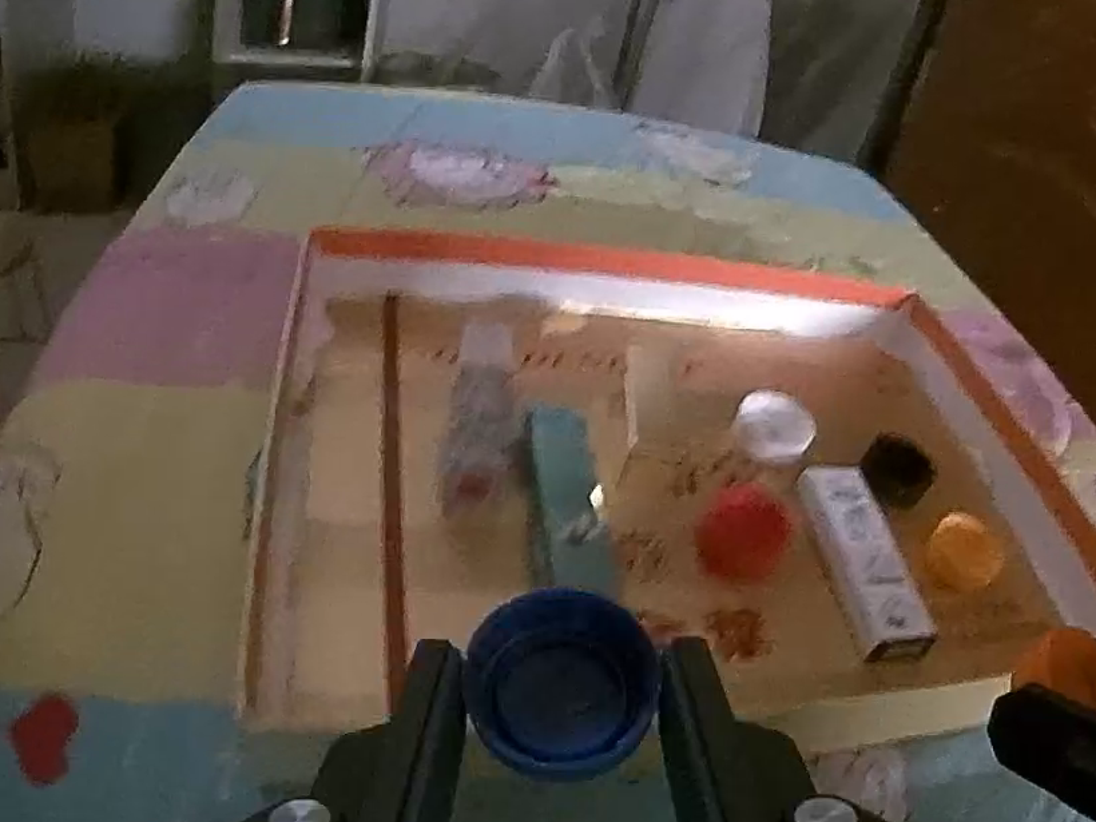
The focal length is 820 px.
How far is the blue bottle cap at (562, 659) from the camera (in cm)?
12.9
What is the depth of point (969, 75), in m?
0.942
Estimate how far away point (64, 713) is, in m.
0.177
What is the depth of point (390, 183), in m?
0.451
